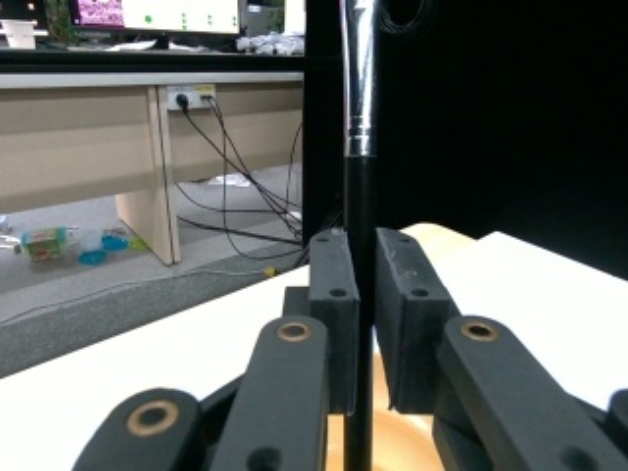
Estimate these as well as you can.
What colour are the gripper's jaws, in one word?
Black
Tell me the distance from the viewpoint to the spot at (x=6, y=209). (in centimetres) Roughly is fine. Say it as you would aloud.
One hundred thirty centimetres.
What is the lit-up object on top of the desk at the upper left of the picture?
It is a computer monitor that is switched on.
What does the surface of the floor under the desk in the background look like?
Grey, carpet-like texture
